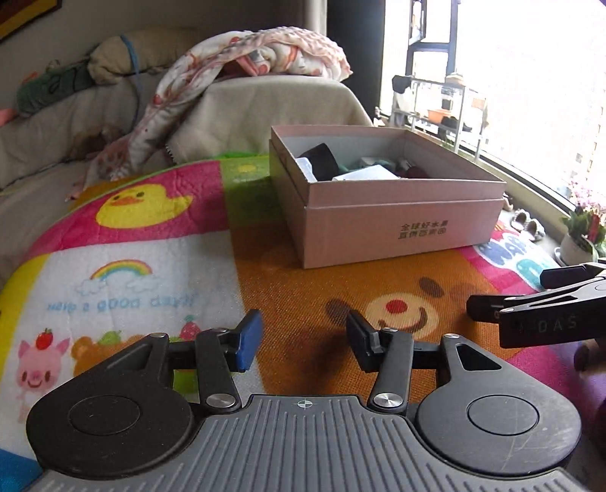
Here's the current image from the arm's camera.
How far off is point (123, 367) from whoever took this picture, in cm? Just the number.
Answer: 6.9
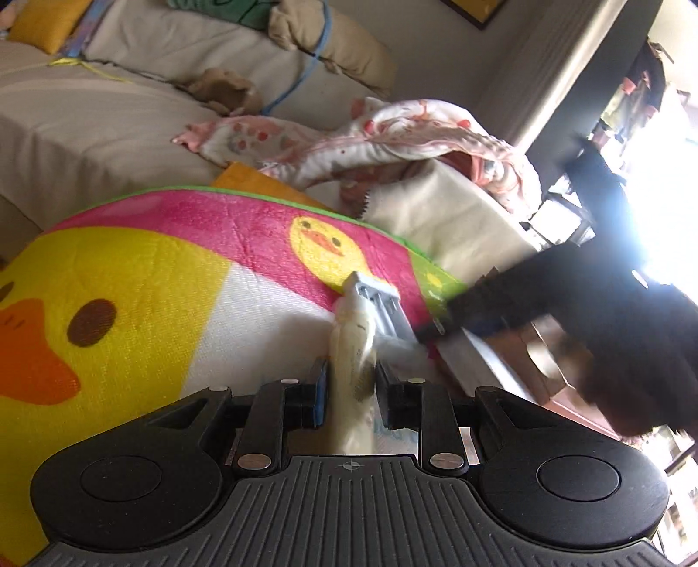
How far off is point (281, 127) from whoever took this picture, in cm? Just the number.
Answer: 59.7
